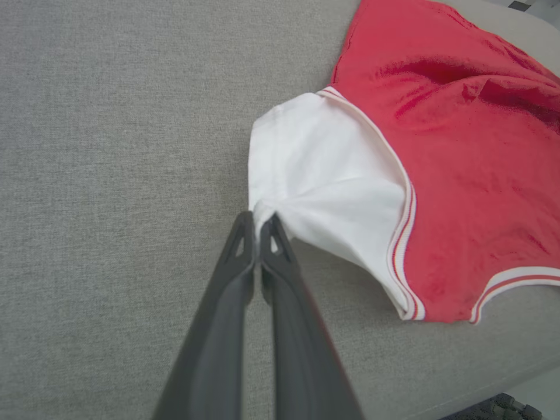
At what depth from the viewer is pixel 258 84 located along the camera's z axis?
221 mm

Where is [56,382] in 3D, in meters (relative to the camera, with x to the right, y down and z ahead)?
(-0.111, 0.088, 0.129)

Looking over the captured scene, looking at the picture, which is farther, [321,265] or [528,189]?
[528,189]

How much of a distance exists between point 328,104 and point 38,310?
204 mm

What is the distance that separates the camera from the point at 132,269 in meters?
0.153

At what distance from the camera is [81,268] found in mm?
145

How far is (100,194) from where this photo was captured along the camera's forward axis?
0.158 meters

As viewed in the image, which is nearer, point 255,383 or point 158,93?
point 255,383

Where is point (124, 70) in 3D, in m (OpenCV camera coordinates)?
(-0.112, -0.101, 0.189)

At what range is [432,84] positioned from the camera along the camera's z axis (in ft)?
0.927

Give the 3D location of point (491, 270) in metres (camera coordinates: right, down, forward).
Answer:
(0.167, 0.048, 0.243)

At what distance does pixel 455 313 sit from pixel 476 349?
0.116 ft

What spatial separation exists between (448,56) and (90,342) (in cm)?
37.2

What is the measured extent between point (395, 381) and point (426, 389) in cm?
2.5

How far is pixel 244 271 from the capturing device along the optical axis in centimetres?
7.6

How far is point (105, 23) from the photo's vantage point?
0.199 m

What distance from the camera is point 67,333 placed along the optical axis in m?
0.135

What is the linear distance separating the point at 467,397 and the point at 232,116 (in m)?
0.259

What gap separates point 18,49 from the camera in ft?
0.560

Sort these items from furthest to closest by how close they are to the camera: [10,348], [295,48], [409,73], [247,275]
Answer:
[409,73], [295,48], [10,348], [247,275]

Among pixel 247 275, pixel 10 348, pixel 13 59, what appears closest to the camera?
pixel 247 275

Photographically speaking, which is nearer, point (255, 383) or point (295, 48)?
point (255, 383)

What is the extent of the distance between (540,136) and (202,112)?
0.354 metres
